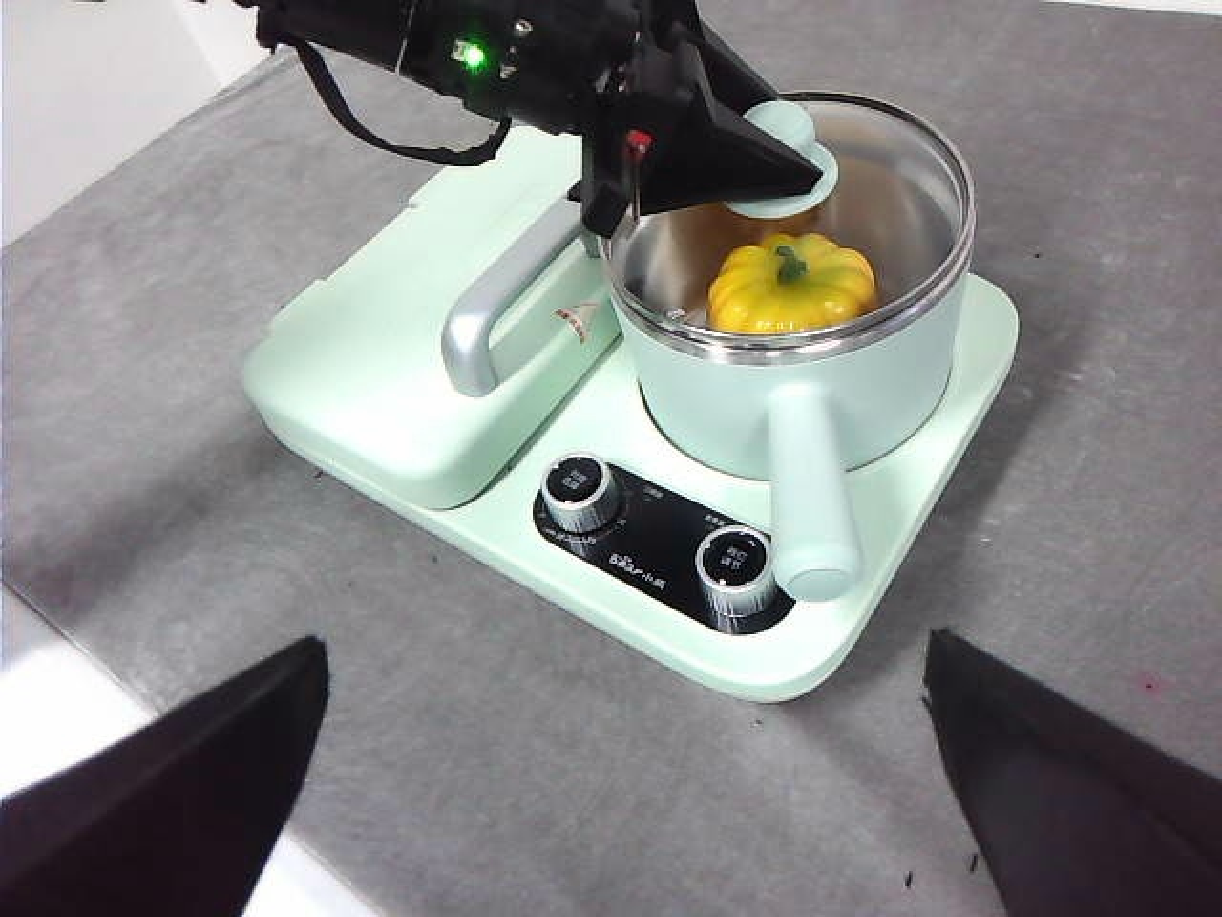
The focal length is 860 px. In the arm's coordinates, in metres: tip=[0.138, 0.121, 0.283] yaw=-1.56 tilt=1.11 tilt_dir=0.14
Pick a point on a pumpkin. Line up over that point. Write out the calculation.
Pumpkin: pixel (793, 285)
Going straight down, the gripper lands: below the image
Offset right in the image ~ 0.042 m
Offset up in the image ~ 0.263 m
Image right, in the arm's axes = (cos(yaw), sin(yaw)) = (cos(-1.56), sin(-1.56)) = (0.011, -1.000)
Image up, in the arm's axes = (-sin(yaw), cos(yaw)) = (1.000, 0.011)
Move = offset right * image right + offset up * image up = 0.042 * (0.011, -1.000) + 0.263 * (1.000, 0.011) = (0.263, -0.039) m
Goal = tip + move = (0.138, 0.121) + (0.263, -0.039) = (0.401, 0.082) m
Distance to move = sqrt(0.263**2 + (-0.039)**2) = 0.266 m
Lined up before moving (within 0.02 m)? 0.266 >= 0.02, so no
